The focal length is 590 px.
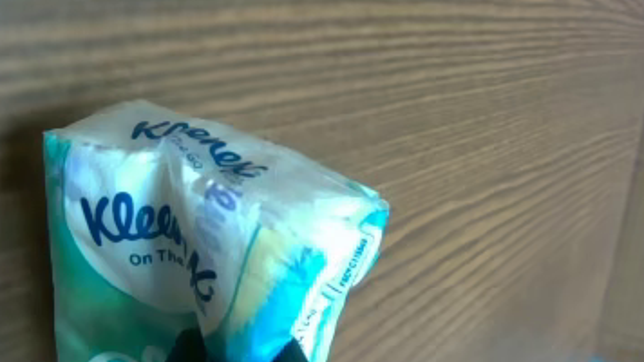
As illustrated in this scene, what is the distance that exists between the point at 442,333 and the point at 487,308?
0.058 meters

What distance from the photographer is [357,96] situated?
7.91 inches

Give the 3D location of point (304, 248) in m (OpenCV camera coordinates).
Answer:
(-0.002, 0.009, 0.078)

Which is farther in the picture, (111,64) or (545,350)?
(545,350)

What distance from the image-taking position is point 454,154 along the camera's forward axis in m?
0.273

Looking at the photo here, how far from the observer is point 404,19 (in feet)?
0.701

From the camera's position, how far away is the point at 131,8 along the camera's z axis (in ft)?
0.405

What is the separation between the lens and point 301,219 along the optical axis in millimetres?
79

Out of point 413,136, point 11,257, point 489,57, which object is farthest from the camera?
point 489,57

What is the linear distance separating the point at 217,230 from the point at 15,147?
56mm

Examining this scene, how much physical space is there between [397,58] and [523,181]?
172mm

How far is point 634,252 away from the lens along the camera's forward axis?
57.8 cm

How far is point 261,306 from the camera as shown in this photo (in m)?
0.079

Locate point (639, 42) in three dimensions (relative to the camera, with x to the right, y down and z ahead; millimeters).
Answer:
(259, -115, 505)

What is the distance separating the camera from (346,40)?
0.189m

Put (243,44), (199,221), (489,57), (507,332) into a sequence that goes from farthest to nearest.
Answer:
(507,332), (489,57), (243,44), (199,221)

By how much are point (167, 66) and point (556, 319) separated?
0.431 metres

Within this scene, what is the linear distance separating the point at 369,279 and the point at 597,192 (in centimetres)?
32.8

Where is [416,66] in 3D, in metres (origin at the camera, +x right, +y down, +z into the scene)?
(0.036, -0.044, 0.229)

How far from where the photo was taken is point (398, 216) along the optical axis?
0.243 metres

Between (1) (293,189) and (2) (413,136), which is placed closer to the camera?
(1) (293,189)

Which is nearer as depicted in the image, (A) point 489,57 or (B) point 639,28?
(A) point 489,57

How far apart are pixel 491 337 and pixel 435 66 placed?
198 mm
